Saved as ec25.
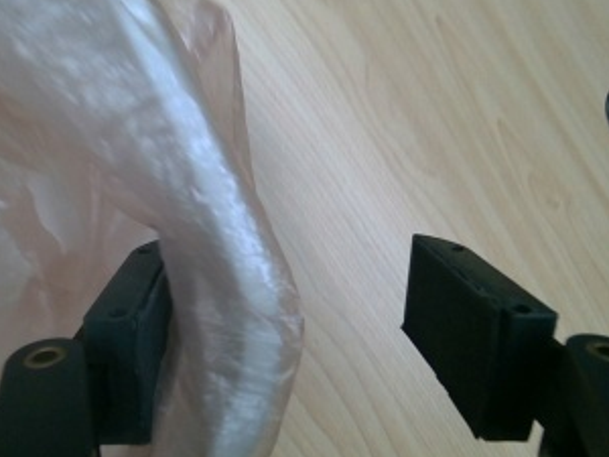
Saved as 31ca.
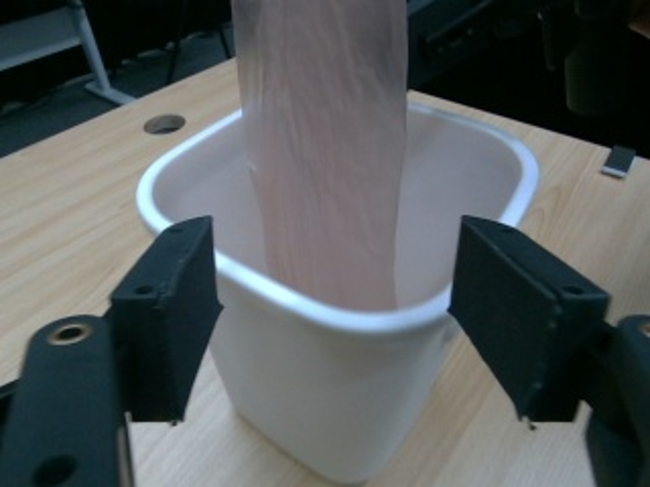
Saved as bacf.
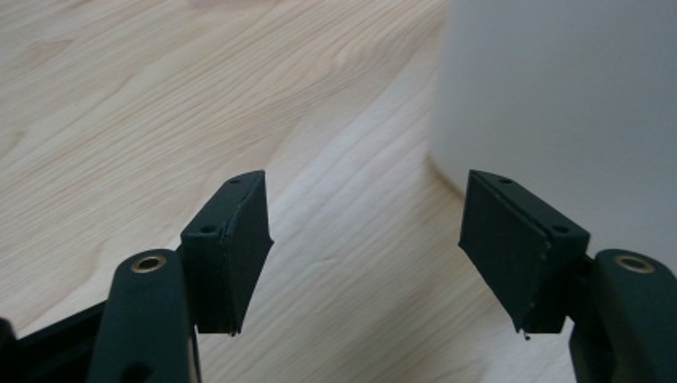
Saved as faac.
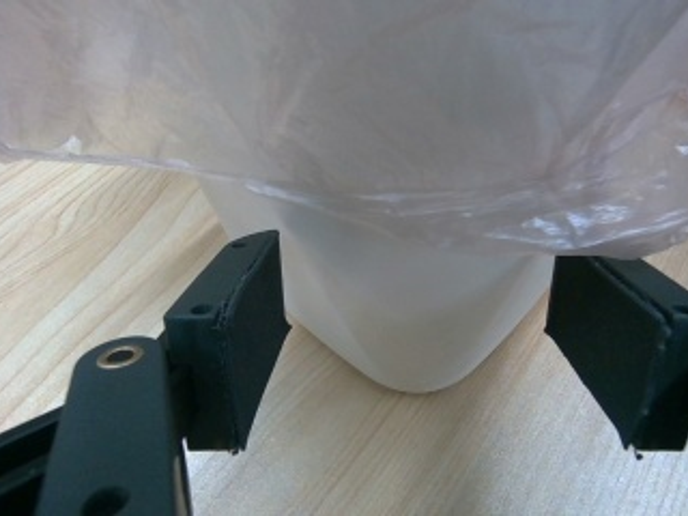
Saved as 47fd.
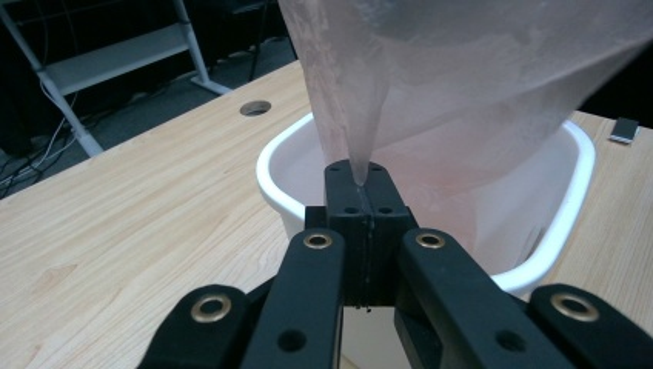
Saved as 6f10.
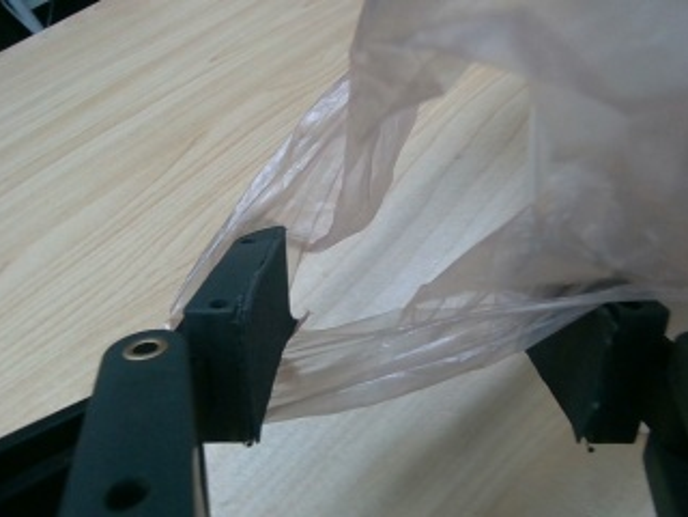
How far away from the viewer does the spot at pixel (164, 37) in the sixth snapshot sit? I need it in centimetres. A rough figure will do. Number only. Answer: 34
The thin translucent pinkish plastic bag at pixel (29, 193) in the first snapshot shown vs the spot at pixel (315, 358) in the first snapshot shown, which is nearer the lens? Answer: thin translucent pinkish plastic bag at pixel (29, 193) in the first snapshot shown
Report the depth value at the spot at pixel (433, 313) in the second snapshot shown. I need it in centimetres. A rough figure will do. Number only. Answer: 11
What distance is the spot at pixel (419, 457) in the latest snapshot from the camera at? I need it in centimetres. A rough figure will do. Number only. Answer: 14
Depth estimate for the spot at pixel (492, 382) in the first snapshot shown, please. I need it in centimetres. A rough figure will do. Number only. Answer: 8
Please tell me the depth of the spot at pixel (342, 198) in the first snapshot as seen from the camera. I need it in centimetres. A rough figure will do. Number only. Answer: 25
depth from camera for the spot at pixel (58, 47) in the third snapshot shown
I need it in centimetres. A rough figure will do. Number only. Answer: 22
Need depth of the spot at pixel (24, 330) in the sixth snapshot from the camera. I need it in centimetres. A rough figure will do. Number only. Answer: 20
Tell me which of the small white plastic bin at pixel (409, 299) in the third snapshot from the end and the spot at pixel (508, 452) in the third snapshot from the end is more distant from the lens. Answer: spot at pixel (508, 452) in the third snapshot from the end
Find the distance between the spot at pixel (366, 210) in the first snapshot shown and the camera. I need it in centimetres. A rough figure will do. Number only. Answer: 25
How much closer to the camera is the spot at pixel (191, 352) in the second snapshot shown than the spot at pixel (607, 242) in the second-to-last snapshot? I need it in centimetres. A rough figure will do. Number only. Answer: 20
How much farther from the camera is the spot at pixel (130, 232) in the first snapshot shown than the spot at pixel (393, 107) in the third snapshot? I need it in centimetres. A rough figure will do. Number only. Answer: 3
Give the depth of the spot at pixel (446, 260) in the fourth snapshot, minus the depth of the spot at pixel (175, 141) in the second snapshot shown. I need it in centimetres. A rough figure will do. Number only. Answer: -39
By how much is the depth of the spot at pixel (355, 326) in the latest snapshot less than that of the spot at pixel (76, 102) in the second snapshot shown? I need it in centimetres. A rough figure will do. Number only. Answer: 176
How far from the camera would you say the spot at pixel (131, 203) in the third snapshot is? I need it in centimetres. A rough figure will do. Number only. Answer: 16
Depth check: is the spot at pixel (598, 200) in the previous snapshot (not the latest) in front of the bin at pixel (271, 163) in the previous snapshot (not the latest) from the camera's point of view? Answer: Nope.
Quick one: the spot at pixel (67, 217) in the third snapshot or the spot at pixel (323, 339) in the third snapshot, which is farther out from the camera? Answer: spot at pixel (67, 217) in the third snapshot
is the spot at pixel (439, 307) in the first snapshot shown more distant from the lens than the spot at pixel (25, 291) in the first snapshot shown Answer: Nope.
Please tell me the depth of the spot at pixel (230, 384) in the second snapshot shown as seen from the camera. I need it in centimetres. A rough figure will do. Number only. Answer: 23
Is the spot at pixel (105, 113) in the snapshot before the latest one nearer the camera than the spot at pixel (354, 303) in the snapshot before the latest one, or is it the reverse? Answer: spot at pixel (354, 303) in the snapshot before the latest one
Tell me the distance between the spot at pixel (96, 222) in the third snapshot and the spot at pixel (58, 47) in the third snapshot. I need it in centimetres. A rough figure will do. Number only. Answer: 15
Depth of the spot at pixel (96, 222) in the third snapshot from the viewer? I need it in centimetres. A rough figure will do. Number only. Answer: 16
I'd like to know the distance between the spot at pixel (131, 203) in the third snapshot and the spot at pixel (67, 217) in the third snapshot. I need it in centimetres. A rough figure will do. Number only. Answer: 3
